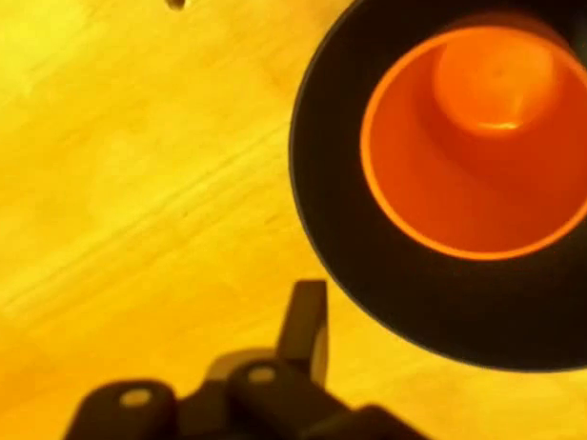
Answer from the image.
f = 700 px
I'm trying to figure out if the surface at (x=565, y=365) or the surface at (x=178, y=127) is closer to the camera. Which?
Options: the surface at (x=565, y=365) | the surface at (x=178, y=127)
the surface at (x=565, y=365)
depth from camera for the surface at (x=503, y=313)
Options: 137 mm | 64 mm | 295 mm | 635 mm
295 mm
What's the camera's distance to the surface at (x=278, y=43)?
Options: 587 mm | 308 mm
308 mm
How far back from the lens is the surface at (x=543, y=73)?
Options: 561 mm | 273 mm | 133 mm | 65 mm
273 mm
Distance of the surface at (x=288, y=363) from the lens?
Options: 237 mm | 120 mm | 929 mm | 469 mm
120 mm
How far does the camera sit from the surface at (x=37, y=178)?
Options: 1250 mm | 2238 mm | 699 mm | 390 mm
390 mm
